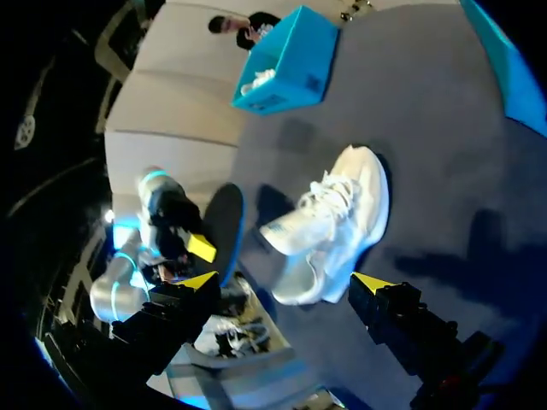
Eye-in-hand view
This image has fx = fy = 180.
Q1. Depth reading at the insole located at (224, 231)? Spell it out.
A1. twenty-one centimetres

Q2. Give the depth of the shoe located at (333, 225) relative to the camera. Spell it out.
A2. twenty-two centimetres

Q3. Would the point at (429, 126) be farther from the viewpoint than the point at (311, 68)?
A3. no

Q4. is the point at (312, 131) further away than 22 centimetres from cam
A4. yes

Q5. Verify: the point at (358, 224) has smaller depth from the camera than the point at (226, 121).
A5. yes

